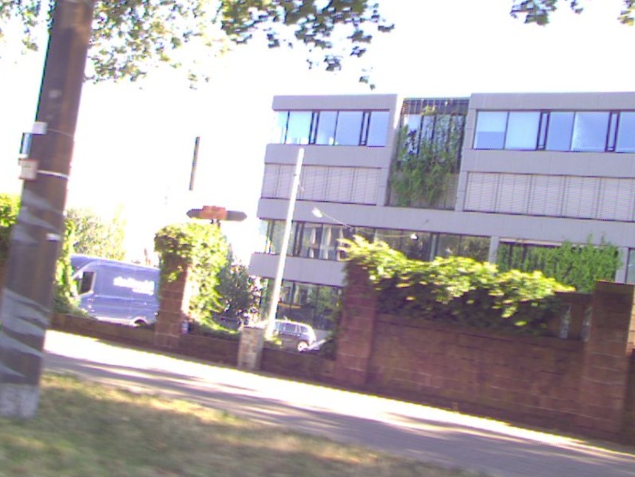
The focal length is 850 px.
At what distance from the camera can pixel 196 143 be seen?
19.3m

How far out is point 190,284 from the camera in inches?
739

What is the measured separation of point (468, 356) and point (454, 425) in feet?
7.72

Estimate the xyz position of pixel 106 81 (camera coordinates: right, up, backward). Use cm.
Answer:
(-517, 368, -2098)

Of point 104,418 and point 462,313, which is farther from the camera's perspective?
point 462,313

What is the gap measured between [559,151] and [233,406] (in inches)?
1904

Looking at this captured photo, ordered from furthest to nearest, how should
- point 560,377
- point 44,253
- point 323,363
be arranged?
point 323,363
point 560,377
point 44,253

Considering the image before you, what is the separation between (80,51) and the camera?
8.64 metres

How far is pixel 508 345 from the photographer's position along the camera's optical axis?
14.9 meters

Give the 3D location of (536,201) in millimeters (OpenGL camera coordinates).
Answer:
(12934, 2038, -50274)

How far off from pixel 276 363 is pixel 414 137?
3950cm

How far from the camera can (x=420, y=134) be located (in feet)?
180

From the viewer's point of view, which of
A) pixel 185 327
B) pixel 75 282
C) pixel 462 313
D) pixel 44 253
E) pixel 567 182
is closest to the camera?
pixel 44 253

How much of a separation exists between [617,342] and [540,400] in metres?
1.62

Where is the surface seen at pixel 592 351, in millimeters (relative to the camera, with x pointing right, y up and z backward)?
(4591, -1805, -14100)

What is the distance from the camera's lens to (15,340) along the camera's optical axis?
8.24 meters

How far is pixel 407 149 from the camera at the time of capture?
55142 mm

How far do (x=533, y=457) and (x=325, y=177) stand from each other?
4769cm

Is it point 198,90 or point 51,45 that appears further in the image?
point 198,90

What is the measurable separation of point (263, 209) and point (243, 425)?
165ft

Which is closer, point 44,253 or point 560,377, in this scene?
point 44,253

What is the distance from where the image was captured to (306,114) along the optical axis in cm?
5965

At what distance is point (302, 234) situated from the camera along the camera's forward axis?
191 ft
